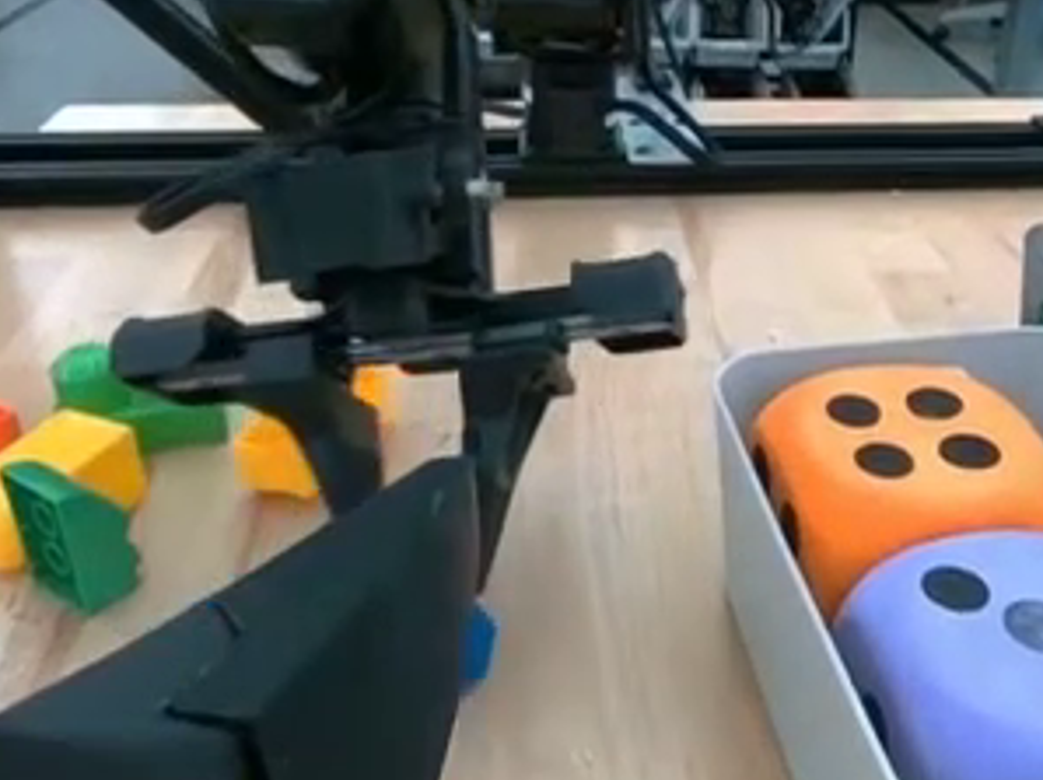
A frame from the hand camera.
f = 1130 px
Prompt: Suppose you stand behind the camera facing the same way. Which shoulder, right or left, is the purple die at <974, 627> closer to?
[A] right
[B] left
Response: A

Prompt: One statement says the green brick at <71, 522> is right of the image centre; another says it is left. Which should be accepted, the first or the second?
[A] the second
[B] the first
Response: A

Prompt: If a person has spotted the green brick at <71, 522>, is looking leftward in the picture the right advice for finding the purple die at <974, 627>?
[A] yes
[B] no
Response: B

